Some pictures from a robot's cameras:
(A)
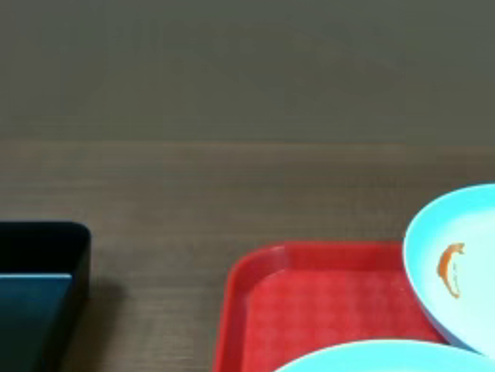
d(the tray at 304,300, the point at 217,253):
3.3 inches
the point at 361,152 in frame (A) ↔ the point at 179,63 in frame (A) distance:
7.5 inches
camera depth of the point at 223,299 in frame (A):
15.6 inches
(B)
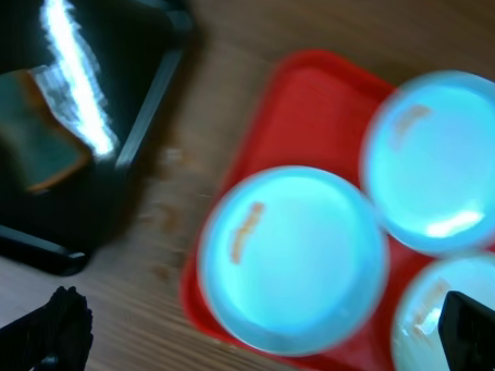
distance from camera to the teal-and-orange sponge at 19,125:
12.8 inches
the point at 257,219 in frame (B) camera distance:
14.0 inches
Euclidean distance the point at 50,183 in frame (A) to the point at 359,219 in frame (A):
10.5 inches
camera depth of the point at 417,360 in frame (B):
14.9 inches
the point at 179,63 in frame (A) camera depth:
23.1 inches
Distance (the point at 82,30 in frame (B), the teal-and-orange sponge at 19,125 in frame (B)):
4.0 inches
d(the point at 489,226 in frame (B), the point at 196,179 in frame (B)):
12.3 inches
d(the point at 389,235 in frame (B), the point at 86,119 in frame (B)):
12.8 inches
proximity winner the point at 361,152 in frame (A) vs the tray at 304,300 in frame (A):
the tray at 304,300 in frame (A)
